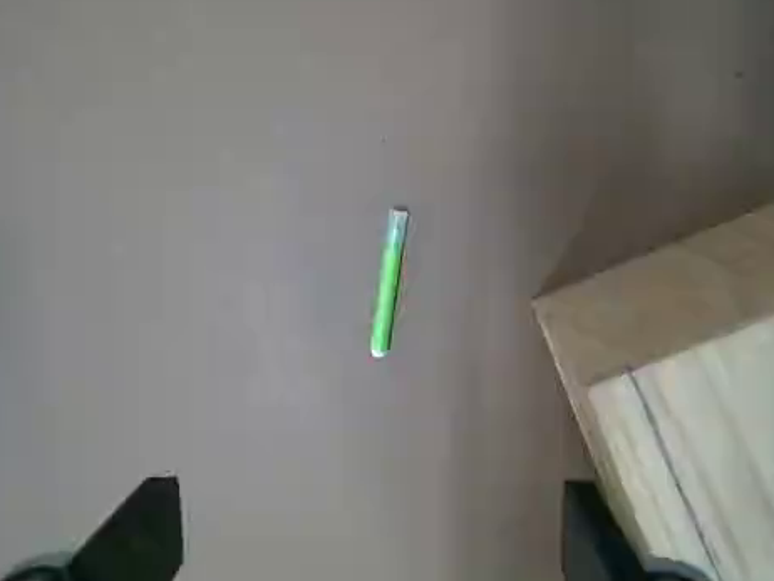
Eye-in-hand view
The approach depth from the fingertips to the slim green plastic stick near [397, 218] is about 419 millimeters.
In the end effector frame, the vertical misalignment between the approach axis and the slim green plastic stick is 50 millimeters up.
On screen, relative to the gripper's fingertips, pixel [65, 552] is lower.
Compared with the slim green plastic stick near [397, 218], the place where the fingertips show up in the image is lower.
